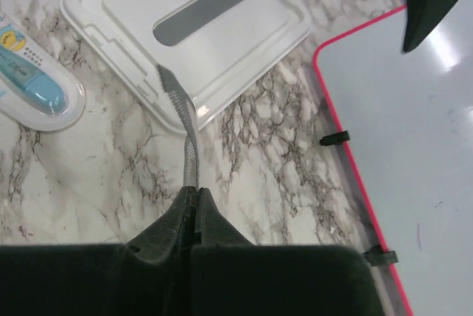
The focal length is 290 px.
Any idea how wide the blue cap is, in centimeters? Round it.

3

